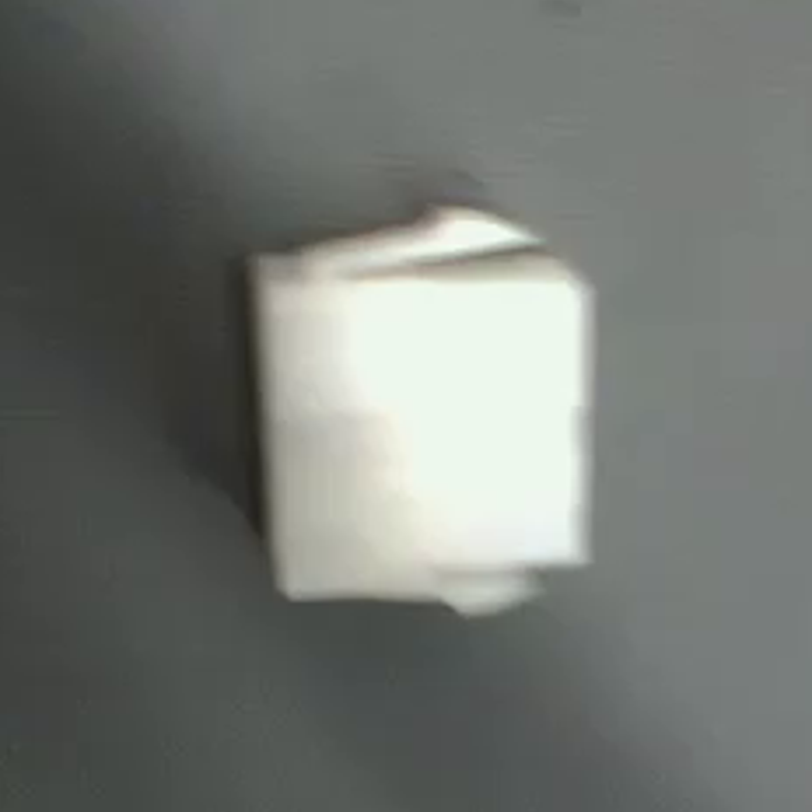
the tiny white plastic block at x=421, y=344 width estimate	2.5 cm
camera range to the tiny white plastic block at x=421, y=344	15.9 cm
